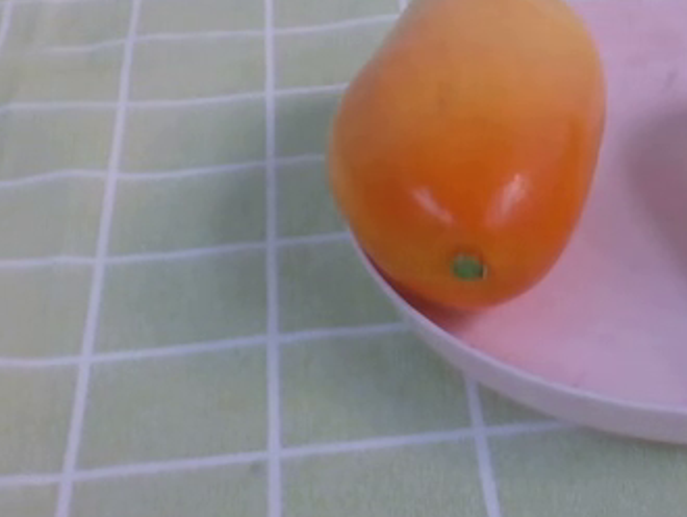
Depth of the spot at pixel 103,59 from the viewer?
0.445 metres.

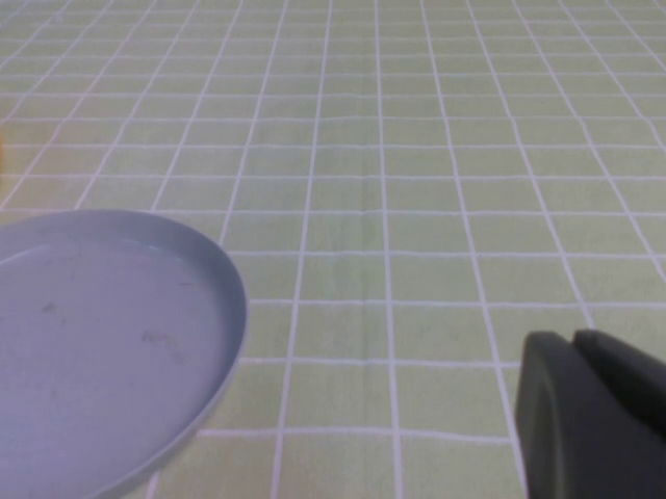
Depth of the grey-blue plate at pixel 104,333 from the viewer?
0.316 metres.

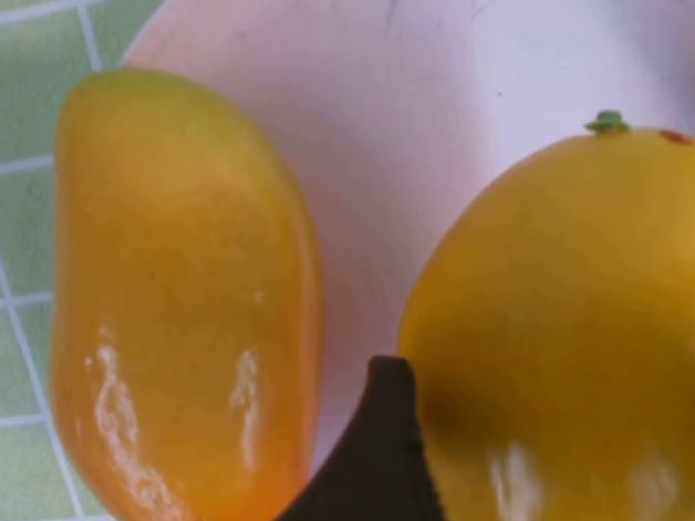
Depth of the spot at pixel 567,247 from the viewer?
0.091 metres.

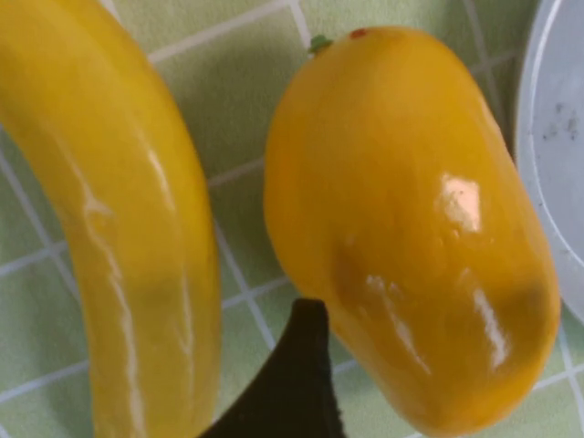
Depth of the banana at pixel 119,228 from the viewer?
0.129 metres.

